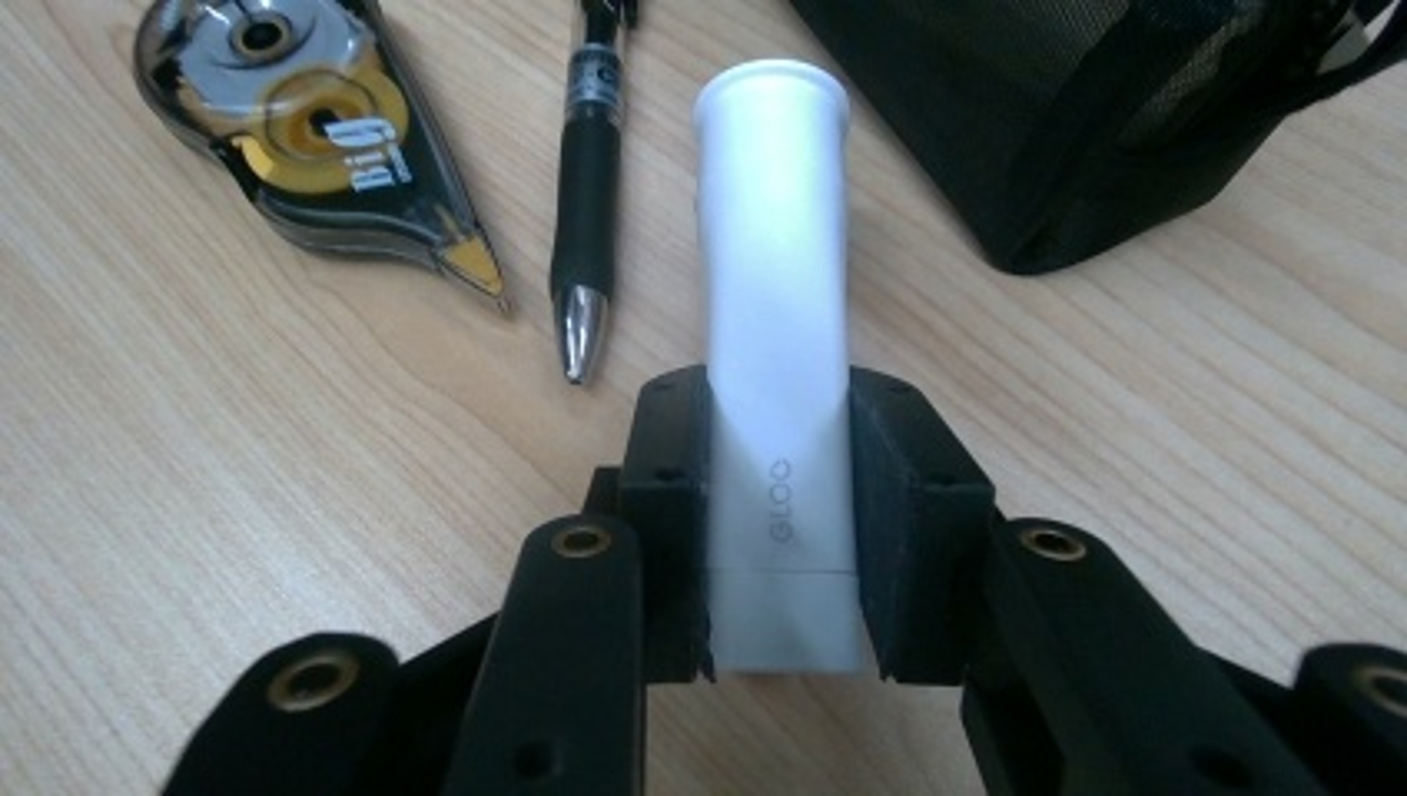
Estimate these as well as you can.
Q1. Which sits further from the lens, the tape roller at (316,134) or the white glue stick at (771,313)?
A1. tape roller

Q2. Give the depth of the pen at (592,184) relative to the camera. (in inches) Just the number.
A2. 5.3

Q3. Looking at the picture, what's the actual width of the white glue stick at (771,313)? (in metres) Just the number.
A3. 0.018

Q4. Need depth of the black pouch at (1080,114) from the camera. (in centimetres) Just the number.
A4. 10.5

